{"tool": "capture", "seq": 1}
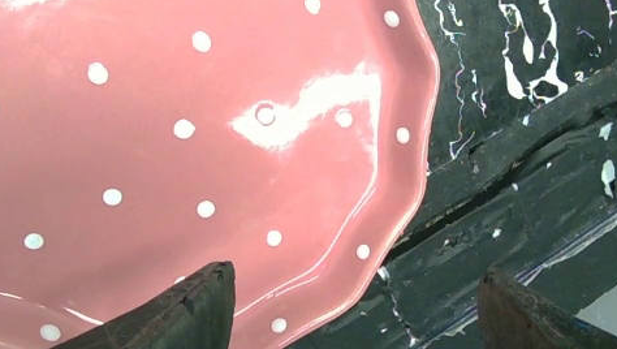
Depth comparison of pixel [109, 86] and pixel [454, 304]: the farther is pixel [454, 304].
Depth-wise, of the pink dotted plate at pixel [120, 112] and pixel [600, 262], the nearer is the pink dotted plate at pixel [120, 112].
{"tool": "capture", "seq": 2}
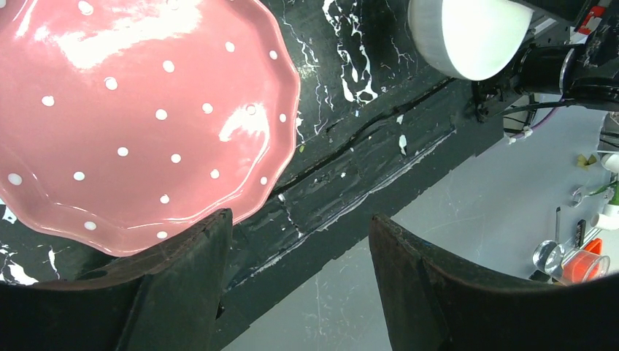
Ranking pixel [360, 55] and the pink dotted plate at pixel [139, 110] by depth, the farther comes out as pixel [360, 55].
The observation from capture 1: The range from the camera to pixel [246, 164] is 21.9 centimeters.
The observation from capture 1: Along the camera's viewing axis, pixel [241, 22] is 20.8 centimeters out.
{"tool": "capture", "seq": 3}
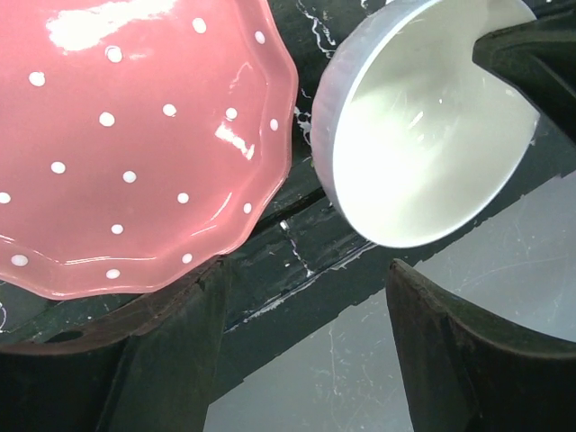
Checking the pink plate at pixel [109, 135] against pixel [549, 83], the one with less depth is pixel [549, 83].
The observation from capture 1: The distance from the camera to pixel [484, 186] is 32.3 centimeters.
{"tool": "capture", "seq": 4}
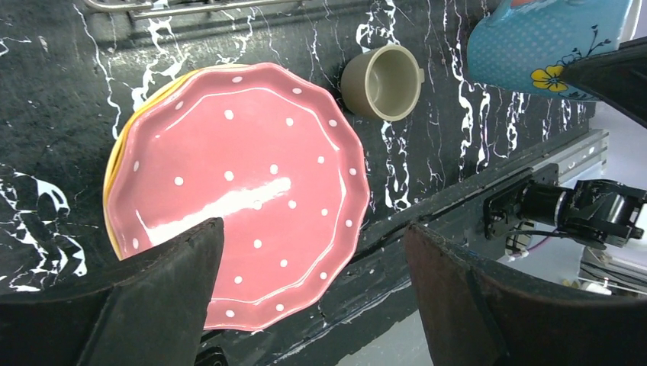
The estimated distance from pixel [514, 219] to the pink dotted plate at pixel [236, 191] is 47.5 centimeters.
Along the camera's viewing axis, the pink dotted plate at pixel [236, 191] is 24.4 centimeters out.
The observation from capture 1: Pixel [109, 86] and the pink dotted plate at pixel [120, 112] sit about 0.9 centimeters from each other.
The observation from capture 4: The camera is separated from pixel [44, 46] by 21.1 centimeters.
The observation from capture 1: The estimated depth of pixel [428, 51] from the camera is 22.0 centimeters.
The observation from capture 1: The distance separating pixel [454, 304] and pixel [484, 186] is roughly 7.5 centimeters.
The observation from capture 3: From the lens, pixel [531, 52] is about 16.1 centimeters away.
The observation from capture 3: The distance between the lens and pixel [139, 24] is 19.3 centimeters.
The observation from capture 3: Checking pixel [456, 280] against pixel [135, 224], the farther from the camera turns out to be pixel [456, 280].
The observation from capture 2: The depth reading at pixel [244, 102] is 23.5 centimeters.
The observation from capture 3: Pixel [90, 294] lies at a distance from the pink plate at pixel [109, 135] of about 8.5 centimeters.
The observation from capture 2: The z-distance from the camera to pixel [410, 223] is 43.6 centimeters.
